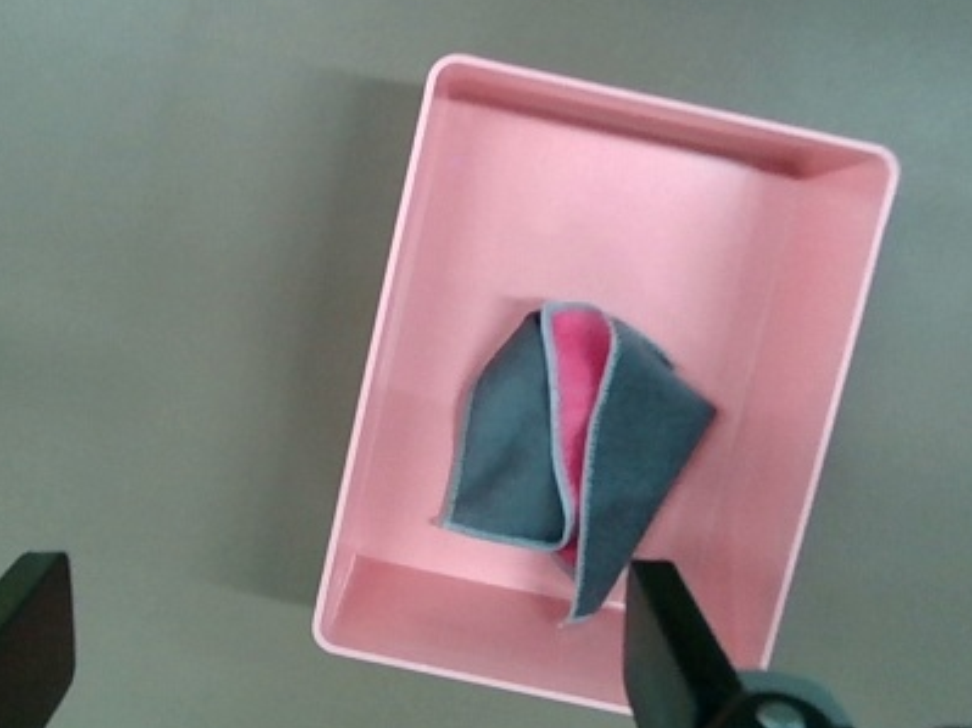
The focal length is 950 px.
Distance, please: fingertips to the small soft cloth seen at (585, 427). -> 16 inches.
Approach-axis distance from fingertips to the pink fabric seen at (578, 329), please. -> 15 inches.
How far to the side of the end effector does the pink fabric lie? -> Right: 4 inches.
